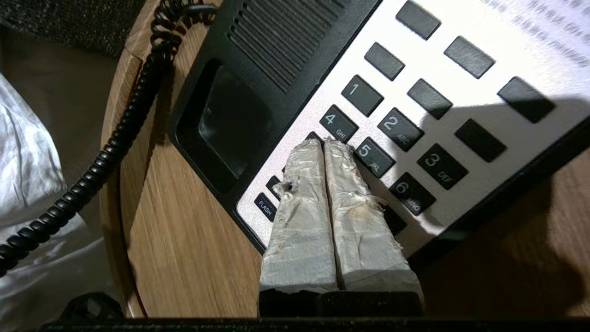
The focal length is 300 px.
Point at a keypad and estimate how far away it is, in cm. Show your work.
Position in the image: (374, 157)
Edge pixels: (360, 144), (386, 170)
Size in the image = √((386 - 360)² + (170 - 144)²) = 37 px
True size ≈ 1.5 cm
Depth = focal length · true size / size in the image = 300 · 1.5 / 37 = 12.2 cm
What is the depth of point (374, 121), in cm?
11.8
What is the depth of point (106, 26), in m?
0.347
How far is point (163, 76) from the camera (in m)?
0.215
